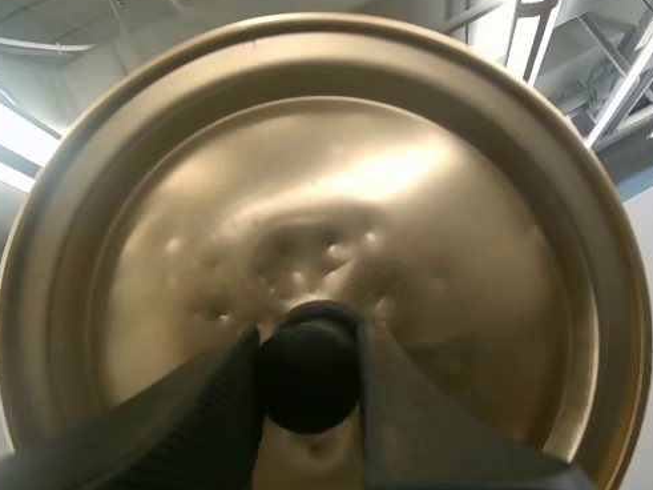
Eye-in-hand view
> Which is farther out, the spot seen at (311, 380) or the spot seen at (338, 169)?
The spot seen at (338, 169) lies farther out.
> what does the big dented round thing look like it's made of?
gold-coloured metal
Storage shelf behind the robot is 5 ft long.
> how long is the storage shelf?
The storage shelf is 5 ft long.
> Given 10 inches, is the point at (189, 312) nearer the camera than that?
Yes
> Compute the depth of the point at (217, 228) in camera coordinates.
The depth is 5.9 inches.
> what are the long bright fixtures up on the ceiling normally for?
lighting the room
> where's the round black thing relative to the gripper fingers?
It's between the two gripper fingers.
> Could you work out the distance between the spot seen at (311, 380) and the spot seen at (338, 169)?
My estimate is 2.3 inches.
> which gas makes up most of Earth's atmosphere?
nitrogen
